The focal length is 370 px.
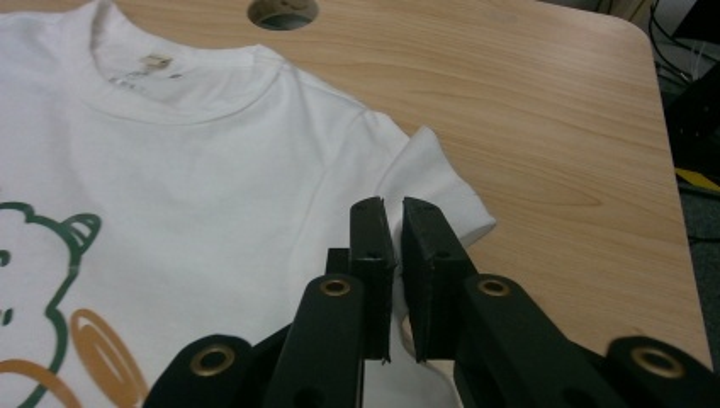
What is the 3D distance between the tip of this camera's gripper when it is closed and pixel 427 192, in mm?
41

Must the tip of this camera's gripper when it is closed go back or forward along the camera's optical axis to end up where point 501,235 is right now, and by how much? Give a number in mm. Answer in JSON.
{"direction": "forward", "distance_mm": 54}

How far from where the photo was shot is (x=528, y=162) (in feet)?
0.62

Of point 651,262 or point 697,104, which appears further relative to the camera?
point 697,104

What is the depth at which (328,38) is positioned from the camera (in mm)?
241

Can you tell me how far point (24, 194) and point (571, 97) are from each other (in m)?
0.29

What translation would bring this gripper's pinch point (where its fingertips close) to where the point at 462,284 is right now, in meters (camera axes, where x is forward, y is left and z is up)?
(-0.041, -0.011, -0.009)

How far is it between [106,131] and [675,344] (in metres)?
0.28

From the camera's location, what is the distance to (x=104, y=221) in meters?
0.16

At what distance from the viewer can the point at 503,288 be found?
70mm

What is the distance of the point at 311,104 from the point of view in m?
0.21

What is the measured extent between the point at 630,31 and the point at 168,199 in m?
0.32

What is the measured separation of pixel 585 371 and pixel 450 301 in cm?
2.9

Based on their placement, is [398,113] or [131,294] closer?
[131,294]

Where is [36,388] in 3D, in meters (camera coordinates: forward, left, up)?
(0.127, 0.111, -0.064)

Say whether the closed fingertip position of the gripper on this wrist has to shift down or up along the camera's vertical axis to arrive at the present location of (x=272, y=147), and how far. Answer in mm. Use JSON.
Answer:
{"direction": "up", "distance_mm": 35}

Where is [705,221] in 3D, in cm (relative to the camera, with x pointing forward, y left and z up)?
(95.8, -90.4, -4.8)

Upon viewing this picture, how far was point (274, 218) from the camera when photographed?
16.6 cm

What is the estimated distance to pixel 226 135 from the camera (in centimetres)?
19.2

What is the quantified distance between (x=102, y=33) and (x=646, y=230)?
0.33 meters

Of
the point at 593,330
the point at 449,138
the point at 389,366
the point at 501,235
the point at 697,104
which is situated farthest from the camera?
the point at 697,104

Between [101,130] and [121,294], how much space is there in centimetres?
9.6

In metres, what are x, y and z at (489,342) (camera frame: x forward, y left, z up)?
(0.059, -0.021, -0.022)

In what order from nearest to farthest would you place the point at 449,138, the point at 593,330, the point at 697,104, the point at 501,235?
the point at 593,330, the point at 501,235, the point at 449,138, the point at 697,104

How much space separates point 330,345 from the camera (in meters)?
0.06

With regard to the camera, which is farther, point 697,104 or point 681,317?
point 697,104

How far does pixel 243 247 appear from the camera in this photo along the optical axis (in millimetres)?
158
